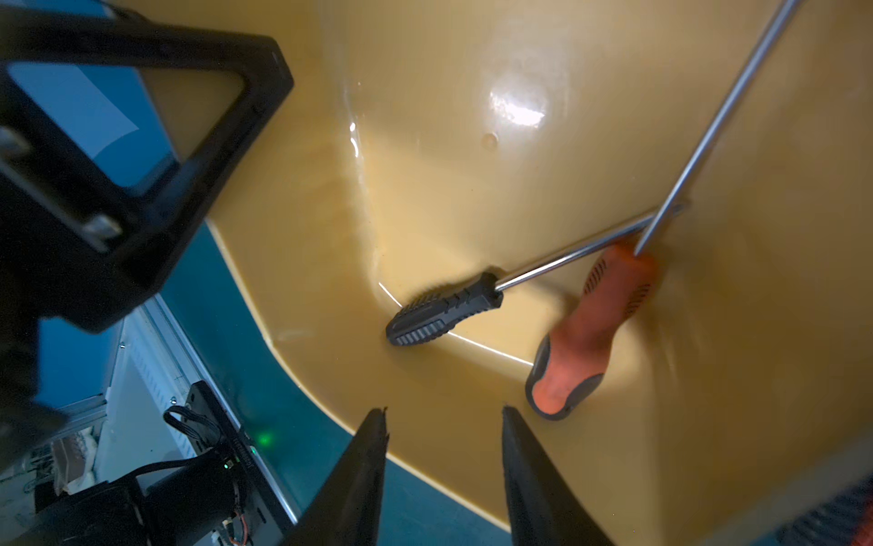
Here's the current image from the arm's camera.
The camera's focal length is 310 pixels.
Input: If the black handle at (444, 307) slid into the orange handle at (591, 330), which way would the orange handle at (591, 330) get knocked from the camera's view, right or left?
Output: right
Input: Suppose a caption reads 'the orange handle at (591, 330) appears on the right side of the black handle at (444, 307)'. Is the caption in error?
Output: no
